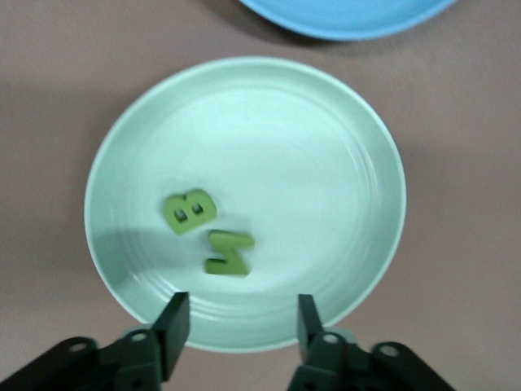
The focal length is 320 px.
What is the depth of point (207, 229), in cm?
21.2
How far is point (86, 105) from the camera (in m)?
0.18
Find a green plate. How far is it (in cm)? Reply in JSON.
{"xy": [294, 159], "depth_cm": 20.4}
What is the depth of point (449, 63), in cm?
20.2
